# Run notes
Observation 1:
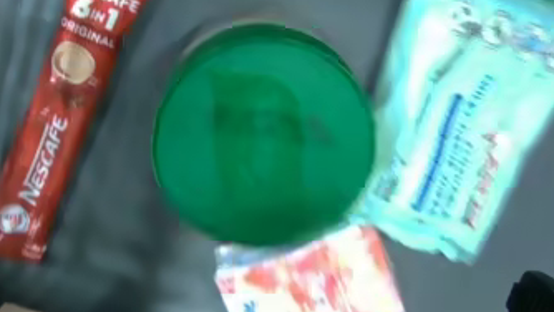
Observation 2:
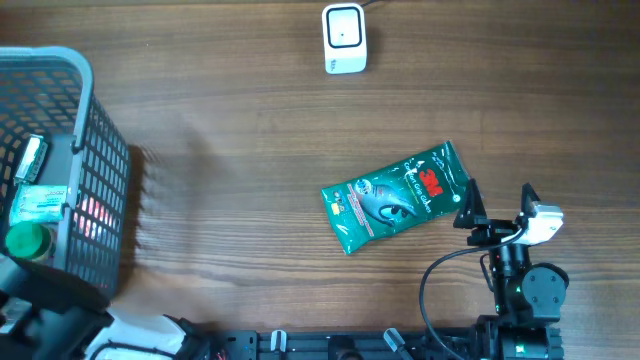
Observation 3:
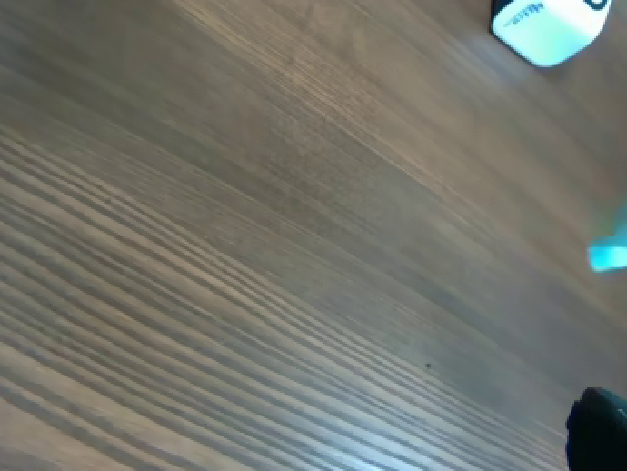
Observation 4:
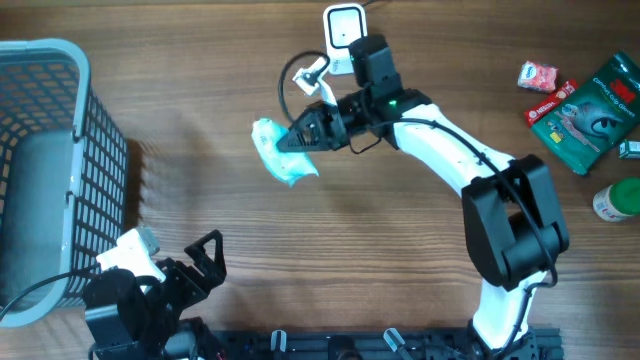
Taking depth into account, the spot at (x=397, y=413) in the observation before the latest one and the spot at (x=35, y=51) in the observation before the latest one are 0.290 metres apart.
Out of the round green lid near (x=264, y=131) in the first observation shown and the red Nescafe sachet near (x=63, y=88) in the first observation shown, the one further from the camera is the red Nescafe sachet.
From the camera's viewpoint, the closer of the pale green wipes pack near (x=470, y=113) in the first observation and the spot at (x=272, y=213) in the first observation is the spot at (x=272, y=213) in the first observation.
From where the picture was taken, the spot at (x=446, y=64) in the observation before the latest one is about 0.483 metres away.
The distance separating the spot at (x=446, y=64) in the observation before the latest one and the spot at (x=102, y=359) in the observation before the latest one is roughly 0.355 metres.
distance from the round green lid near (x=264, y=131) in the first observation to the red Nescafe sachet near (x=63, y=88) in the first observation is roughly 0.113 metres
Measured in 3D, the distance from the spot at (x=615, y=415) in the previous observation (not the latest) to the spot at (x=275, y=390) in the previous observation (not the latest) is 0.251 metres.
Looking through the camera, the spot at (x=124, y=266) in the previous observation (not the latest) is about 0.288 metres away.
